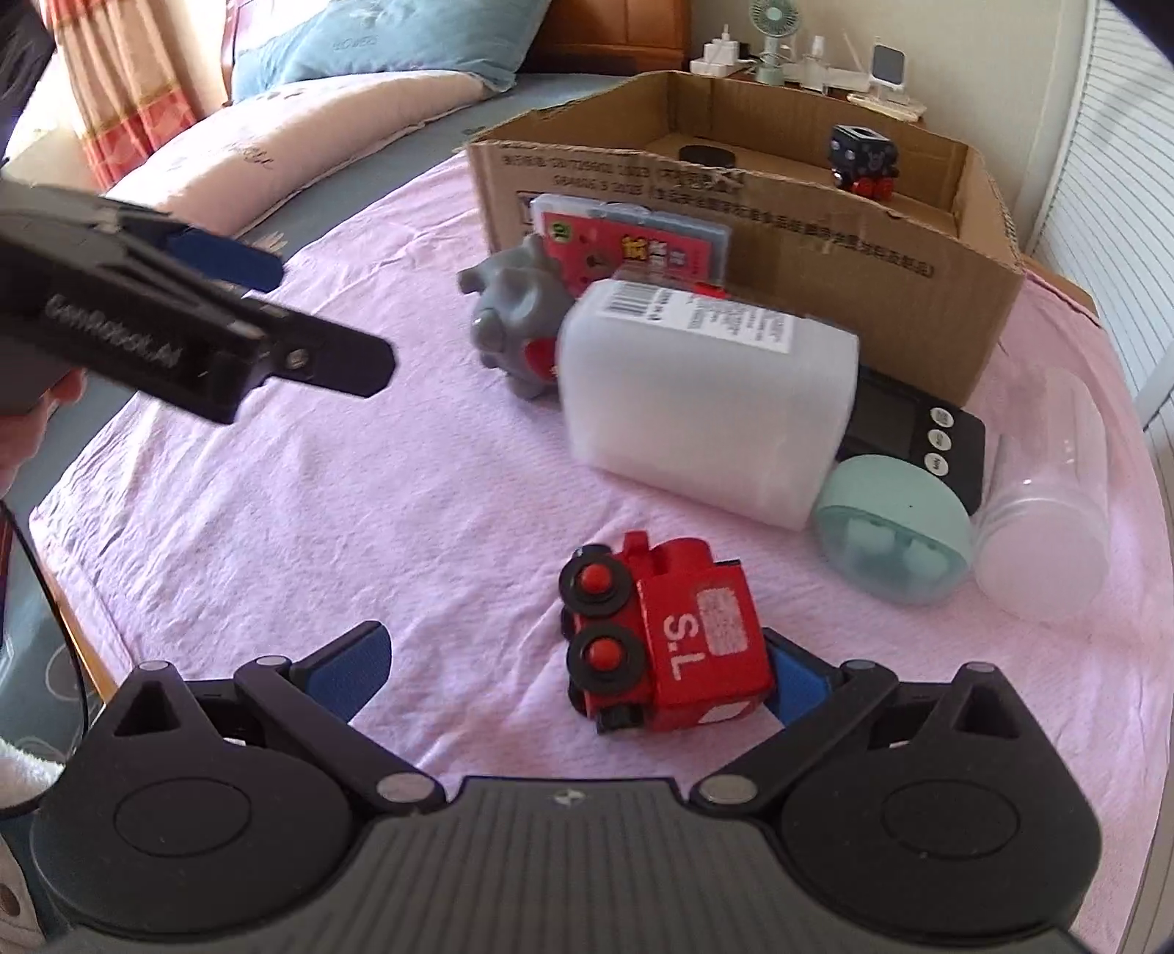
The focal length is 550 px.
Making a collage where they overlap and the real depth order is kept, which of the grey toy at (523, 303) or the red toy train at (662, 630) goes in front?
the red toy train

If you set aside whichever of the grey toy at (523, 303) and the red toy train at (662, 630) is farther from the camera, is the red toy train at (662, 630) what remains?
yes

